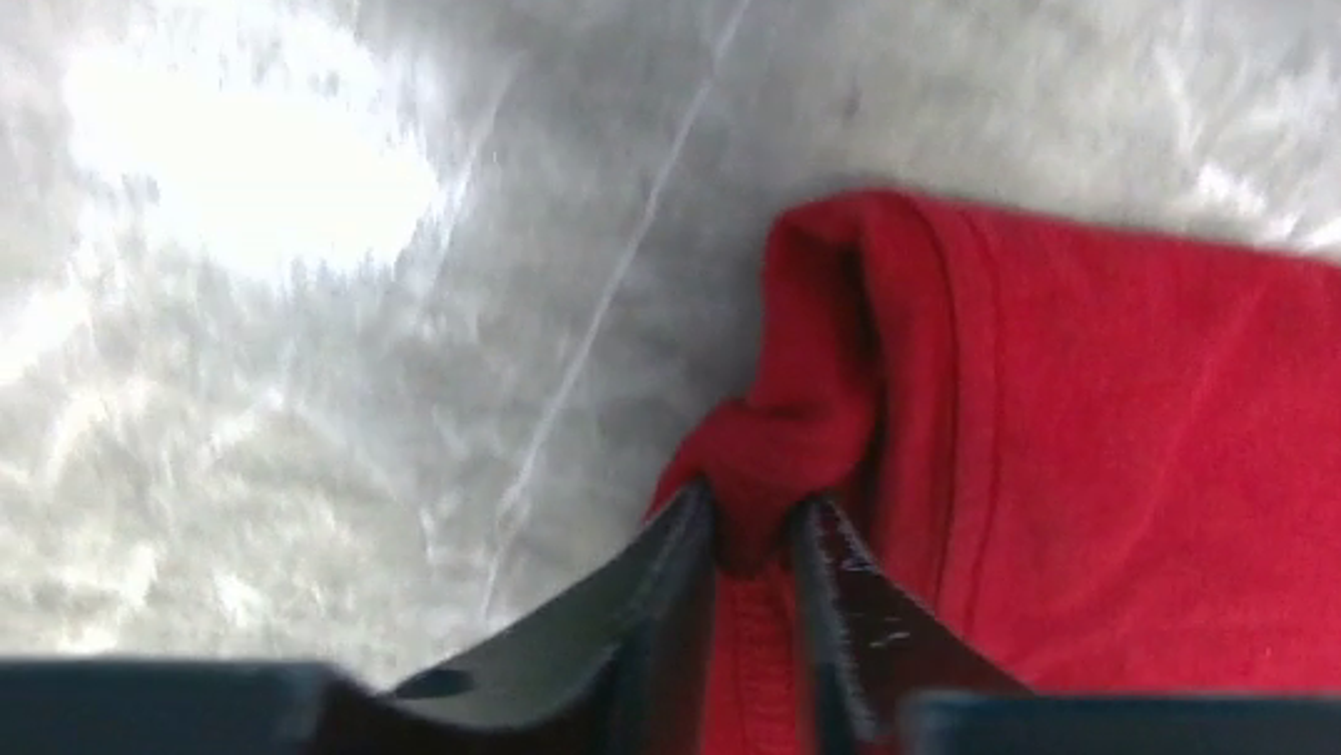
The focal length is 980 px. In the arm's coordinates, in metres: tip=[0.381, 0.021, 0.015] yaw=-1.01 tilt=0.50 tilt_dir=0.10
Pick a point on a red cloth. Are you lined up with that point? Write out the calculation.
Red cloth: pixel (1170, 467)
Where the gripper would land: (752, 503)
Gap right in the image: about 0.069 m
Gap up in the image: about -0.001 m
Image right, in the arm's axes = (cos(yaw), sin(yaw)) = (cos(-1.01), sin(-1.01)) = (0.532, -0.847)
Image up, in the arm's axes = (-sin(yaw), cos(yaw)) = (0.847, 0.532)
Move = gap right * image right + gap up * image up = 0.069 * (0.532, -0.847) + (-0.001) * (0.847, 0.532) = (0.036, -0.059) m
Target = tip + move = (0.381, 0.021) + (0.036, -0.059) = (0.417, -0.038) m
Distance to move = sqrt(0.036^2 + (-0.059)^2) = 0.069 m
Lined up (within 0.02 m)? 0.069 >= 0.02, so no
